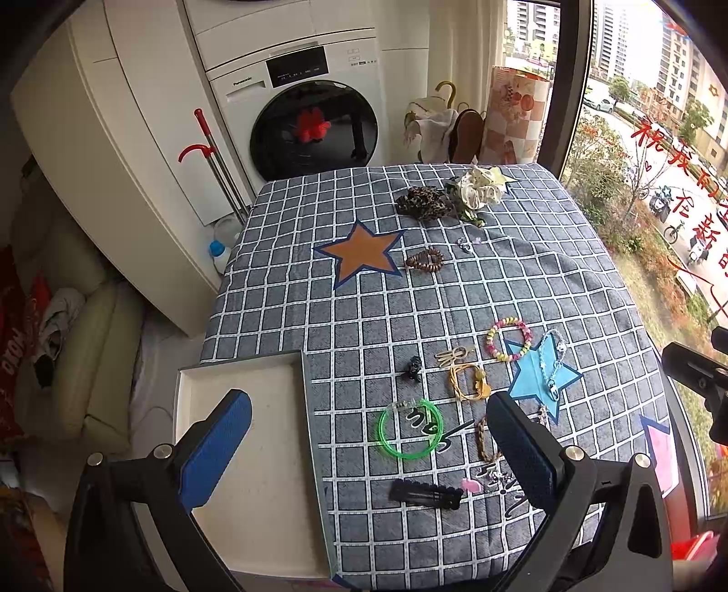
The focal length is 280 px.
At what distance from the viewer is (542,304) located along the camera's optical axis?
0.387m

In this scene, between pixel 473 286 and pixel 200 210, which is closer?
pixel 473 286

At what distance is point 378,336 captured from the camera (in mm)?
396

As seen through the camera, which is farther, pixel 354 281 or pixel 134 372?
pixel 134 372

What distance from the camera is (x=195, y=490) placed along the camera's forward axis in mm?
62

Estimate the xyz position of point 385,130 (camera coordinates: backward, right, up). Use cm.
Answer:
(-99.6, 7.5, 75.1)

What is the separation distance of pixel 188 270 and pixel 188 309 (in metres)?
0.218

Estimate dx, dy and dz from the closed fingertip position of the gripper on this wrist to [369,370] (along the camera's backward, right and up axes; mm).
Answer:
(-240, 3, -45)

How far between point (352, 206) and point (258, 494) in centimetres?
53.7

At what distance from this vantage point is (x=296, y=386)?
364 mm

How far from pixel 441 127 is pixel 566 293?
762mm

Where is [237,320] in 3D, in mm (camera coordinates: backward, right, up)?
(-441, -220, -16)

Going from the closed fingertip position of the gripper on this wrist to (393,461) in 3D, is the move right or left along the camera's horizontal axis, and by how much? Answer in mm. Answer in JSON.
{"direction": "right", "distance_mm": 32}

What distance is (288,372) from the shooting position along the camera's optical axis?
14.80 inches

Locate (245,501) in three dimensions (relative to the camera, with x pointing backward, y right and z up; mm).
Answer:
(-282, -160, -250)

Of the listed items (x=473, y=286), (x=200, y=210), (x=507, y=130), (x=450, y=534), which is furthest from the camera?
(x=200, y=210)

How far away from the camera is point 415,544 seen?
0.244m

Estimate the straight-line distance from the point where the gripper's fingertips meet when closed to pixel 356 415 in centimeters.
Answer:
23.2

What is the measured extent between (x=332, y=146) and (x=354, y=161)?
0.127 metres

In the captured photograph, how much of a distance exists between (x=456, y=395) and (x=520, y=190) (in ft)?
1.651

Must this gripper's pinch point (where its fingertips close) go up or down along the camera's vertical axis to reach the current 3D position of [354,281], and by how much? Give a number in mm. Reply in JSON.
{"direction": "up", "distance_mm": 82}

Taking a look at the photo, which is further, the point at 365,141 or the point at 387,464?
the point at 365,141

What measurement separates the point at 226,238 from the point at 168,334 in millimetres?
572

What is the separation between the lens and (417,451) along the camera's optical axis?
1.009ft

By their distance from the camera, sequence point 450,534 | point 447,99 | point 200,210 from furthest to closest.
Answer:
point 200,210 → point 447,99 → point 450,534

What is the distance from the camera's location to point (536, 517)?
233mm

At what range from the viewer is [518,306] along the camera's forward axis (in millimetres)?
392
